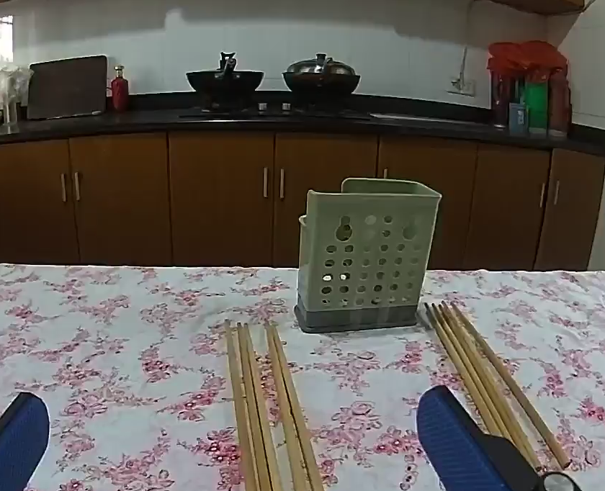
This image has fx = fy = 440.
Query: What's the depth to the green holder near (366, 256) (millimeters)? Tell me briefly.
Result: The green holder near (366, 256) appears at a camera distance of 428 millimeters.
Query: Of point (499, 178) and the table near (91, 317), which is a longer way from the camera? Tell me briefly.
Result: Comparing the table near (91, 317) and point (499, 178), the more distant object is point (499, 178).
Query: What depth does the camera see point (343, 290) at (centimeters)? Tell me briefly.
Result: Point (343, 290) is at a depth of 44.0 centimeters.
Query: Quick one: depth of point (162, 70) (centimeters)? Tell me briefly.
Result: Point (162, 70) appears at a camera distance of 193.3 centimeters.
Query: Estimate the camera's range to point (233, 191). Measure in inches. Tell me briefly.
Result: The camera is separated from point (233, 191) by 62.6 inches.
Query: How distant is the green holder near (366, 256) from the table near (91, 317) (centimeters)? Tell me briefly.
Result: The table near (91, 317) and the green holder near (366, 256) sit about 29.3 centimeters from each other.
